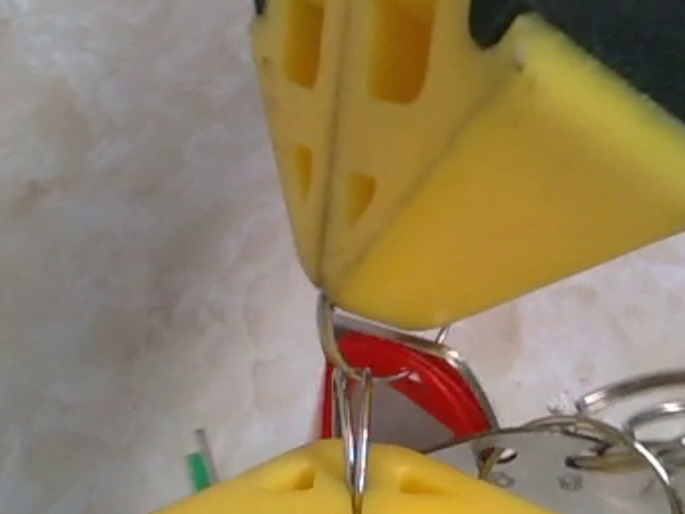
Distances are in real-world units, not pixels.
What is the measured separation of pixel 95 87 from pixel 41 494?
190 millimetres

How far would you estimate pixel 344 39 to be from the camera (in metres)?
0.077

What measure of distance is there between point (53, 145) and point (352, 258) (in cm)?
29.0

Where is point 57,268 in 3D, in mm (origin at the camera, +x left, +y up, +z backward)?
(106, -4, -297)

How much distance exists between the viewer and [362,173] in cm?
7.7

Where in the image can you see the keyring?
[350,400]

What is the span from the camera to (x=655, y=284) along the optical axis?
29.1 cm

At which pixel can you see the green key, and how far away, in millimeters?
(203, 462), 250 millimeters

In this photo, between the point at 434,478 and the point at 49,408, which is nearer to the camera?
the point at 434,478

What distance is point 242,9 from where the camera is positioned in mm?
396

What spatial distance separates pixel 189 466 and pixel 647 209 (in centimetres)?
20.5

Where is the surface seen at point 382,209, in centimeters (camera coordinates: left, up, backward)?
(-0.4, 0.4, -7.3)

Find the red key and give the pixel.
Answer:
(408, 400)

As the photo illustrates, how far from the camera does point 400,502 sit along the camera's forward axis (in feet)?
0.255

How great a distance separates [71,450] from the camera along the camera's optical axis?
253mm

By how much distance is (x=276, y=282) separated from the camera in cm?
29.2

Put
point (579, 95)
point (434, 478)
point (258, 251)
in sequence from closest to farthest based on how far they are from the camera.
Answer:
point (579, 95) < point (434, 478) < point (258, 251)

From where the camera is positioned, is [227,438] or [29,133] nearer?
[227,438]

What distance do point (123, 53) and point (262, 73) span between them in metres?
0.306

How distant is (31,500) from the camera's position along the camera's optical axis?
243 mm
